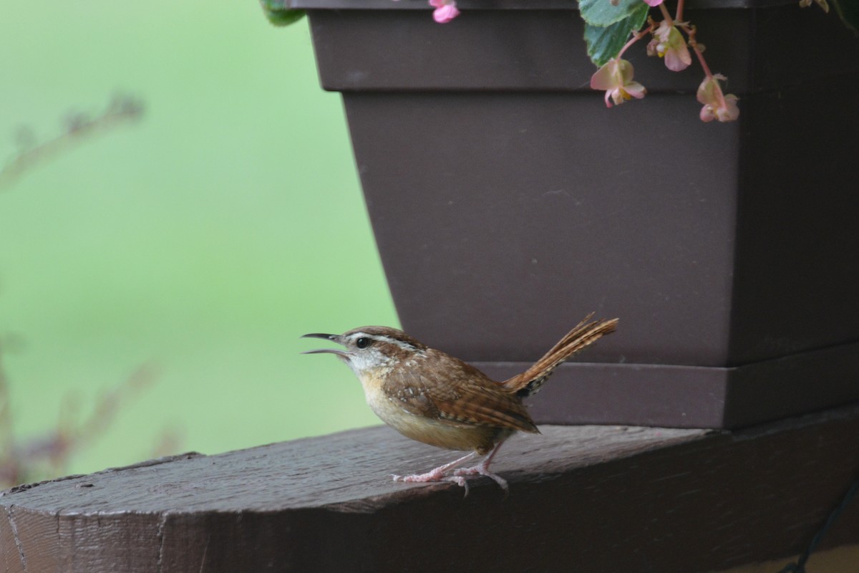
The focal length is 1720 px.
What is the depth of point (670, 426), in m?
0.720
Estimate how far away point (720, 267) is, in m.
0.682
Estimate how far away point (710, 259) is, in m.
0.683
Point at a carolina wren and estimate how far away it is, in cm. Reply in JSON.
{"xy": [448, 392], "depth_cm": 67.6}
